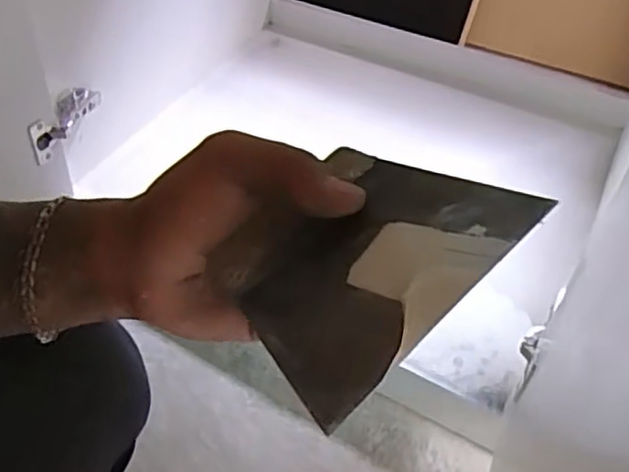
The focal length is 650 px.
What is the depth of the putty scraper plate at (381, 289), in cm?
25.0
